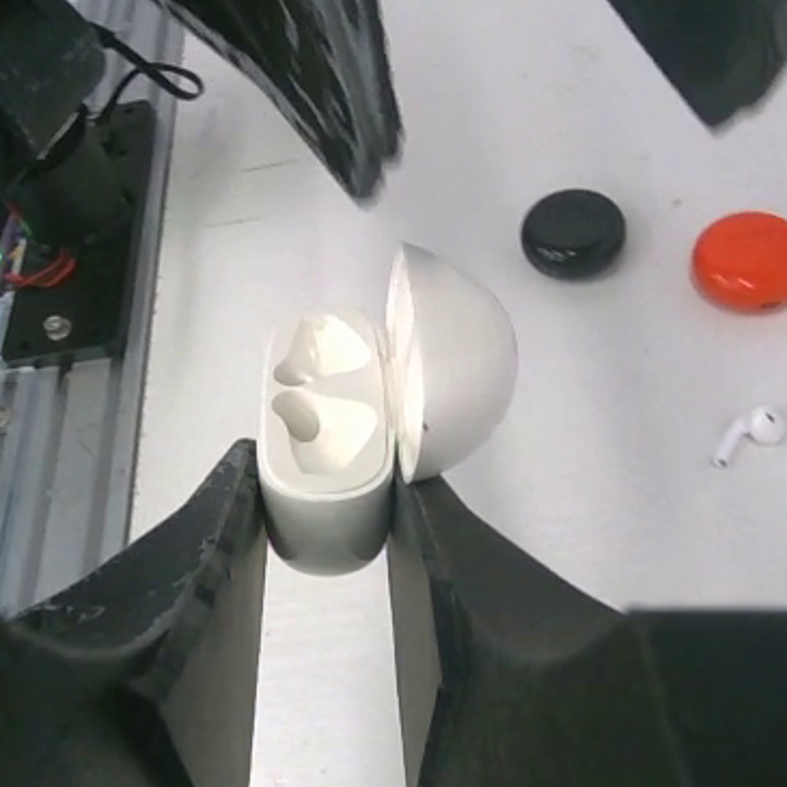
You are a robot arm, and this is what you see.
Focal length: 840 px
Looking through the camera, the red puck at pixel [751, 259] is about 0.360 m away.
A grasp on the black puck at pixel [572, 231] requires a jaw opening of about 0.048 m.
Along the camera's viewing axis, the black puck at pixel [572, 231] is 0.391 m out.
